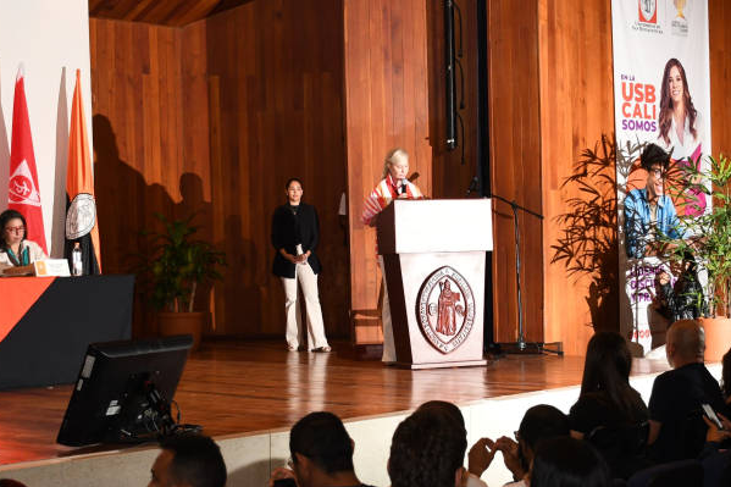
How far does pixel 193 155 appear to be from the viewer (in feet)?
35.3

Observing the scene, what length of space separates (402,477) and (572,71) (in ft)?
19.4

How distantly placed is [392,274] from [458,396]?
1.41 metres

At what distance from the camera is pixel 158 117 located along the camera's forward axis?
10.6 metres

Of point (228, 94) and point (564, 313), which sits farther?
point (228, 94)

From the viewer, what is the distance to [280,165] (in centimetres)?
1040

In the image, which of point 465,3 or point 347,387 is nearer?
point 347,387

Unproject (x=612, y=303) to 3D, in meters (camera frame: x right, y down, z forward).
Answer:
(1.88, 0.45, 7.83)

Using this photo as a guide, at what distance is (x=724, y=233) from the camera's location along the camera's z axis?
7228mm

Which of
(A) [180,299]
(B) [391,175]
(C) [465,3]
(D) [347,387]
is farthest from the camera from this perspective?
(A) [180,299]

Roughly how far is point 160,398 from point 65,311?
92.8 inches

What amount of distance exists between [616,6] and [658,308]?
235 centimetres

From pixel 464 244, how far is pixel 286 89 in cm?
458

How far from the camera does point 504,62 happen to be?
7.76 meters

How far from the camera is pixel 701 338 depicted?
12.9ft

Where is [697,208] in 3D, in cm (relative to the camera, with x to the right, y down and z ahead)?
(255, -27, 789)

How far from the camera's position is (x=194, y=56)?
10.8 meters

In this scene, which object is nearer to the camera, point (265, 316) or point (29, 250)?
point (29, 250)

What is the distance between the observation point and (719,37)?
8.65 metres

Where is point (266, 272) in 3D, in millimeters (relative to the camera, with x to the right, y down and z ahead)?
(-974, 293, 10438)

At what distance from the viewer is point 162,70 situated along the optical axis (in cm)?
1068

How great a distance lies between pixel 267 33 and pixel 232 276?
2.42 m

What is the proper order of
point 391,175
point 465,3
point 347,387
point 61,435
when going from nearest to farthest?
1. point 61,435
2. point 347,387
3. point 391,175
4. point 465,3
